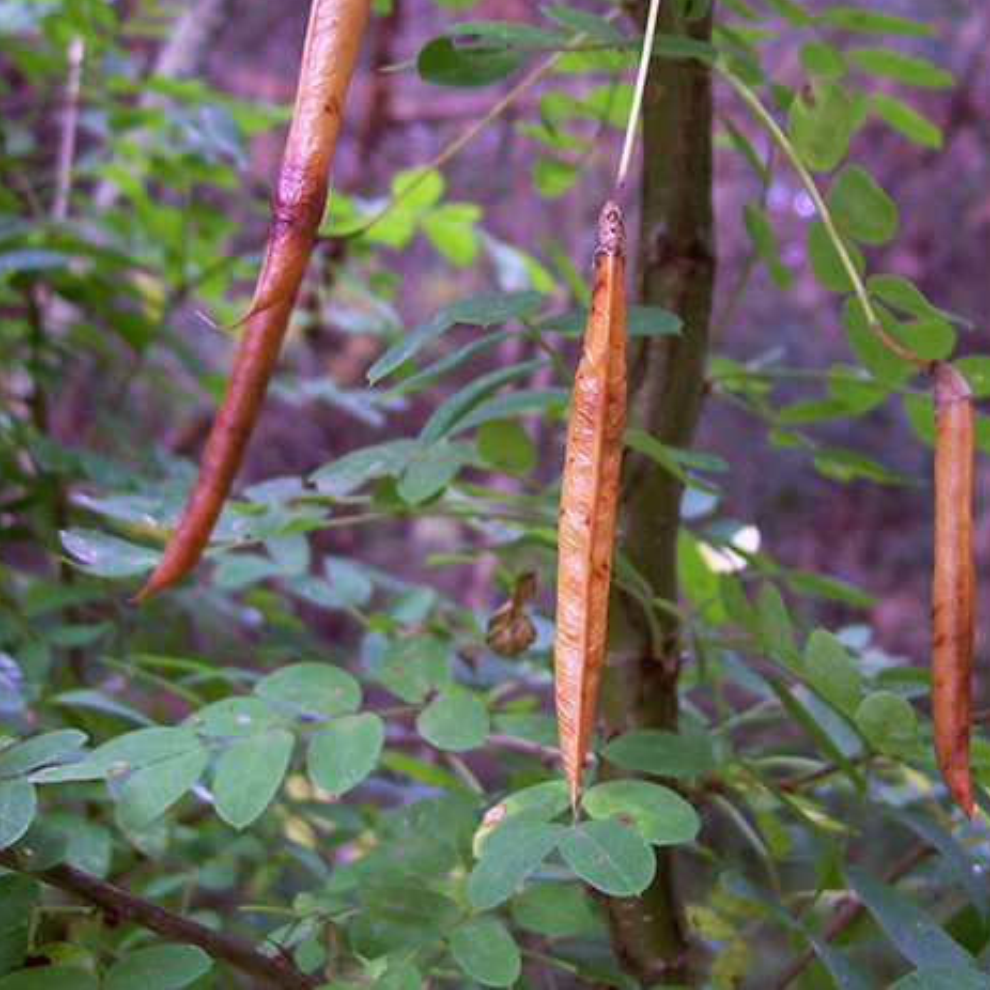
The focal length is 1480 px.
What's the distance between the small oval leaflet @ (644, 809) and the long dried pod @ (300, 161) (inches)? I get 2.4 inches.
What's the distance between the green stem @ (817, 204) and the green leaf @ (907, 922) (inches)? I get 2.5 inches.
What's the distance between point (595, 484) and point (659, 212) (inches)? I get 1.7 inches.
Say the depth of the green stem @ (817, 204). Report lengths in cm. That's 12.7 centimeters.
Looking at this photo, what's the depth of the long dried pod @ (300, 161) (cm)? The long dried pod @ (300, 161) sits about 10.4 centimeters away.
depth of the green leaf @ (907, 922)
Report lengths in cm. It's about 13.0 centimeters away.
